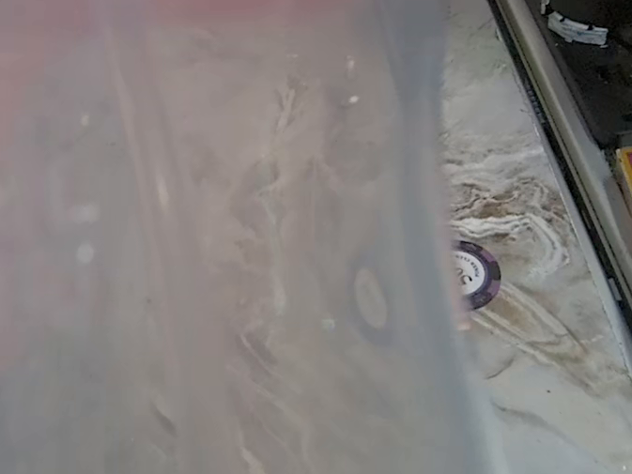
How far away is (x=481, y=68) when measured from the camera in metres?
0.47

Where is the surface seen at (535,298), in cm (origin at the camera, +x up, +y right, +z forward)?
(-2.7, 10.3, 37.1)

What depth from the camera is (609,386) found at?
34.4 centimetres

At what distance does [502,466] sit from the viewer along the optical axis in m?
0.33

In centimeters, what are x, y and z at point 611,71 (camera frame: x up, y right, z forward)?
(9.5, 16.5, 43.2)

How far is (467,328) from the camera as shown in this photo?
36.7cm

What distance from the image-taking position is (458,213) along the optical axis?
408mm

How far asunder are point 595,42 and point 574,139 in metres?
0.07

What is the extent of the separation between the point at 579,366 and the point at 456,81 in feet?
0.65

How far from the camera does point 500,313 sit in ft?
1.21

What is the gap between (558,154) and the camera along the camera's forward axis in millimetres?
427

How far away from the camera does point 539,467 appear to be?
326mm

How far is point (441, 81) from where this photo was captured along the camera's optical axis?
1.530 feet

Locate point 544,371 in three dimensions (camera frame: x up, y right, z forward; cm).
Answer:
(-5.6, 9.9, 35.0)
